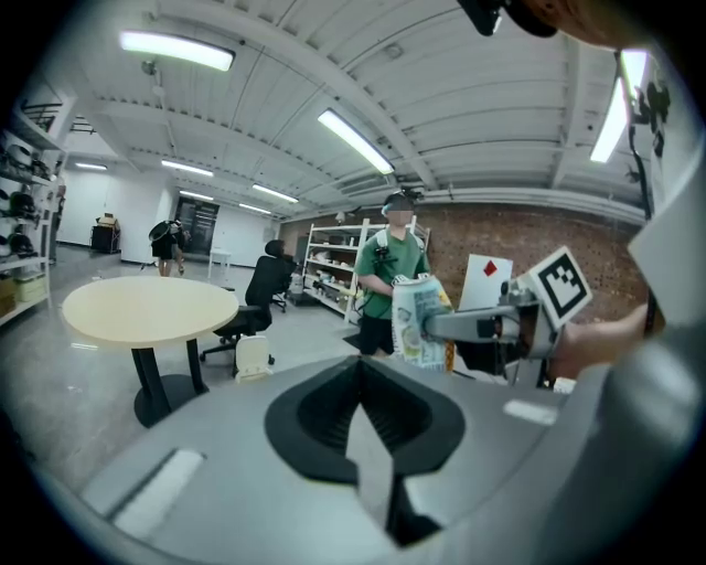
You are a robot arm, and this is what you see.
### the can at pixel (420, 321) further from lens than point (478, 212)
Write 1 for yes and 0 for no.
0

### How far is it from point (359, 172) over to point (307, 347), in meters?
2.884

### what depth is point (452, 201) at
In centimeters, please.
225.5

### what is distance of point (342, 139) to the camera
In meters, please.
2.017

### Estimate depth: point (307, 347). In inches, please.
73.4

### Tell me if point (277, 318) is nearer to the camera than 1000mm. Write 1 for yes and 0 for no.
0

